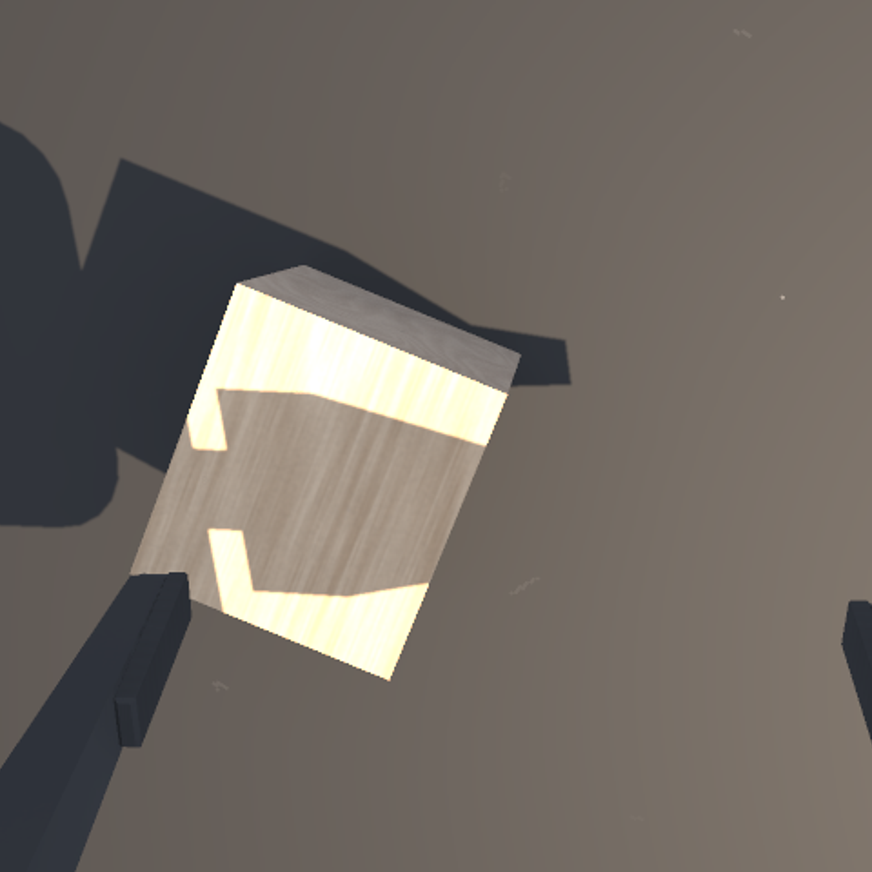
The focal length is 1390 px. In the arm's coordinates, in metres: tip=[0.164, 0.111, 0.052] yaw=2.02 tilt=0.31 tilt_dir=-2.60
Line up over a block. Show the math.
Block: at (326, 464)
Going straight down, the gripper lands at: (532, 491)
Error right in the picture: about -0.027 m
Error up in the picture: about 0.013 m
Picture right, in the arm's axes = (cos(yaw), sin(yaw)) = (cos(2.02), sin(2.02)) = (-0.434, 0.901)
Picture up, in the arm's axes = (-sin(yaw), cos(yaw)) = (-0.901, -0.434)
Move = error right * picture right + error up * picture up = -0.027 * (-0.434, 0.901) + 0.013 * (-0.901, -0.434) = (0.000, -0.030) m
Target = tip + move = (0.164, 0.111) + (0.000, -0.030) = (0.164, 0.081) m
Distance to move = sqrt(0.000^2 + (-0.030)^2) = 0.030 m
Lined up before the move (within 0.02 m)? 0.030 >= 0.02, so no
